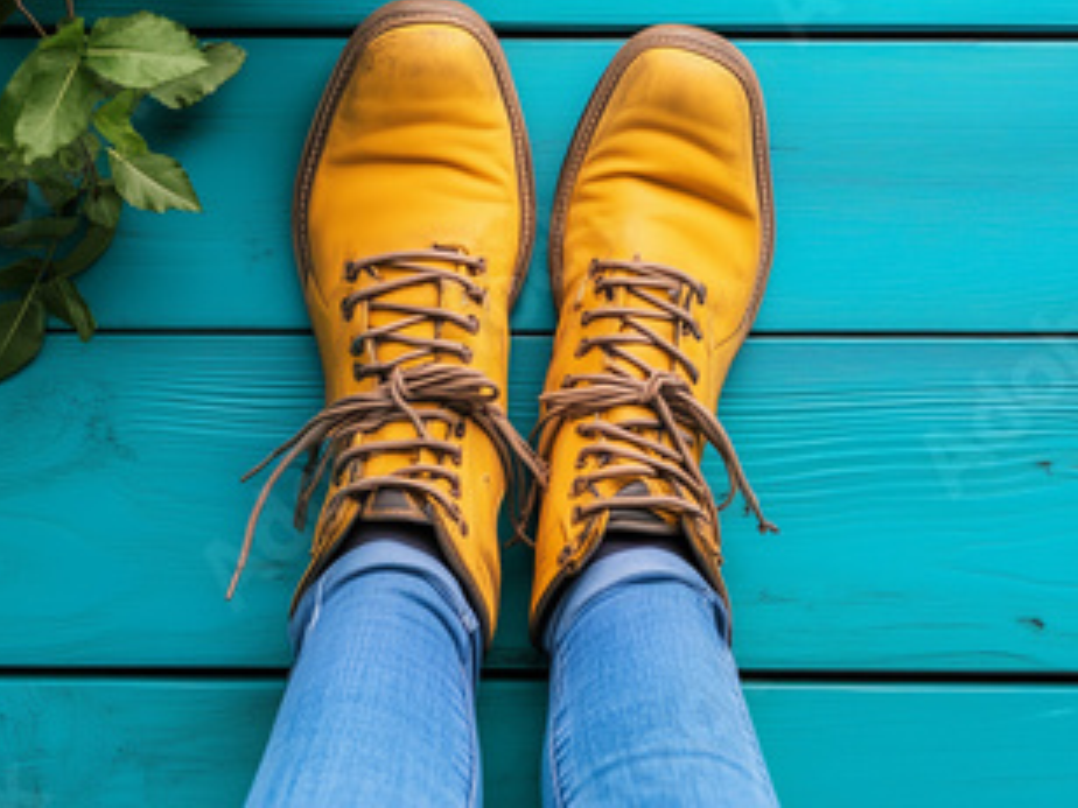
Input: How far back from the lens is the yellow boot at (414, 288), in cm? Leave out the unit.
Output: 67.3
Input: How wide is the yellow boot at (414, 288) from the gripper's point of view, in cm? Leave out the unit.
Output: 10.0
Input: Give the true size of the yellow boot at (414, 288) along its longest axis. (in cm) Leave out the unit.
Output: 28.9
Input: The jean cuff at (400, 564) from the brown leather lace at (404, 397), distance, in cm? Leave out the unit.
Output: 8.0
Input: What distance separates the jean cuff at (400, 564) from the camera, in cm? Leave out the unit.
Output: 59.6
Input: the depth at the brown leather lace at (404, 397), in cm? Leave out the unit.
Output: 63.9
